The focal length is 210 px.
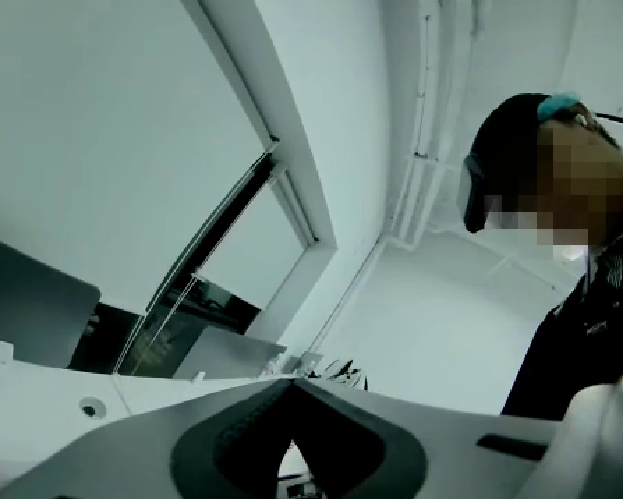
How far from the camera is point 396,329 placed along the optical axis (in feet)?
7.236

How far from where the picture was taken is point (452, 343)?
205.0cm

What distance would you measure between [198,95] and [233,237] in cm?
57.1

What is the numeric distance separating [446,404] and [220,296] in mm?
2541

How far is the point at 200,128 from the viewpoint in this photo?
56.6 centimetres

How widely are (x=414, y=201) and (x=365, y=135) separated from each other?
102.1 centimetres

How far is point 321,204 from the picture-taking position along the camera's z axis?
3.830 ft

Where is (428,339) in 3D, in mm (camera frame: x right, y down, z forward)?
(1345, 974, 2112)

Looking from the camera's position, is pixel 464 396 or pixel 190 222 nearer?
pixel 190 222

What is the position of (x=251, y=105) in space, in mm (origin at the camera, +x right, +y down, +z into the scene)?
(-206, -537, 692)

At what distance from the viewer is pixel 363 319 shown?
7.531 feet

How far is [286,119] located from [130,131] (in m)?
0.545

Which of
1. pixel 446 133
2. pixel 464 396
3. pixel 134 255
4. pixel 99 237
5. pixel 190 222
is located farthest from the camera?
pixel 464 396

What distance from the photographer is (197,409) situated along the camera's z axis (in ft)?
0.193

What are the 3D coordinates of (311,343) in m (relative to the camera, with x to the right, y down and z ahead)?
(0.012, 0.919, 1.931)

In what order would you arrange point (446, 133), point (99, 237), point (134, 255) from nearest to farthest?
point (99, 237) < point (134, 255) < point (446, 133)

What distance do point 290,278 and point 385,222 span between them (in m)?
1.621

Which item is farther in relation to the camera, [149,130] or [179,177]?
[179,177]

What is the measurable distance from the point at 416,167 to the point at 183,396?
2.123 m

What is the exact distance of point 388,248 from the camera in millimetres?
2685

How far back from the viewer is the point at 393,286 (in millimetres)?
2445

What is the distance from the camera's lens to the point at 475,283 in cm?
233.4

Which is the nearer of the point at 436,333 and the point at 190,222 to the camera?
the point at 190,222
